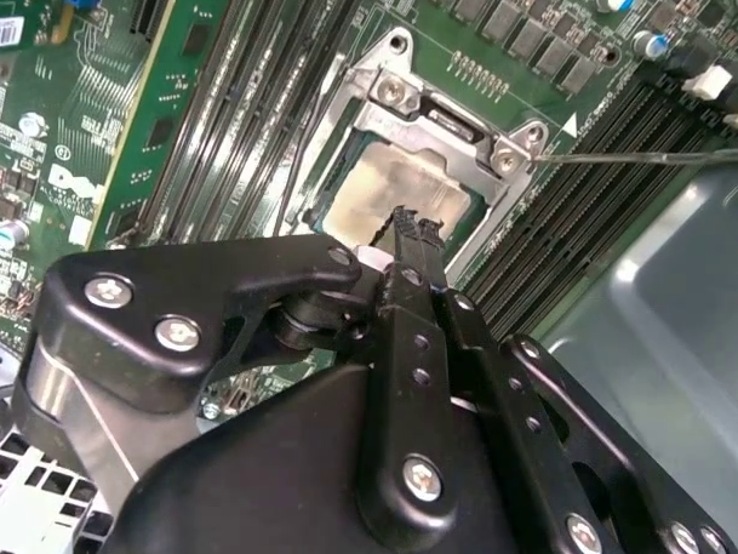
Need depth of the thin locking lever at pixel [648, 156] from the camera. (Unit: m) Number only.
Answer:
0.166
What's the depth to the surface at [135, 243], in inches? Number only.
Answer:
6.9
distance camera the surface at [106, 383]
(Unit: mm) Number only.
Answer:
66
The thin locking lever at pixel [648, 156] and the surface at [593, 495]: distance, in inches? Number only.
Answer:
4.9
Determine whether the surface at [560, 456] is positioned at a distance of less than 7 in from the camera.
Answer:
yes
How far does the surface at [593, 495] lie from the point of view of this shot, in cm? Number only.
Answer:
9.5
